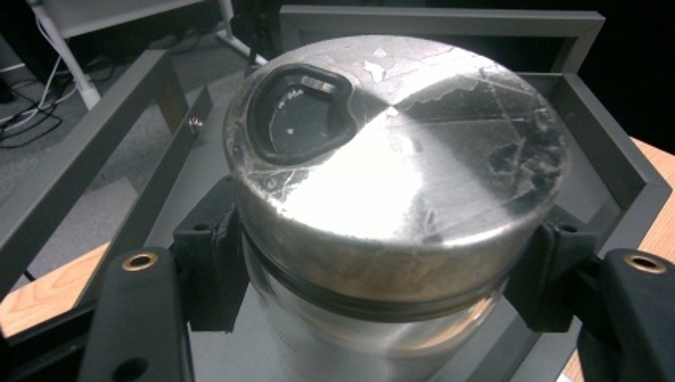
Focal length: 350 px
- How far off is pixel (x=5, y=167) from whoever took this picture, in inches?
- 51 inches
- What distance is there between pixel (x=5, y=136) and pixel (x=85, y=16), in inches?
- 23 inches
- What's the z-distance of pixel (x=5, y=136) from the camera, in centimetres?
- 142 centimetres
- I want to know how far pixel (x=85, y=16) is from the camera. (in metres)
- 1.43 metres
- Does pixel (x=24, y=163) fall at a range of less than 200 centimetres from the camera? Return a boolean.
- True
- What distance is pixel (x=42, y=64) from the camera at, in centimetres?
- 155 centimetres
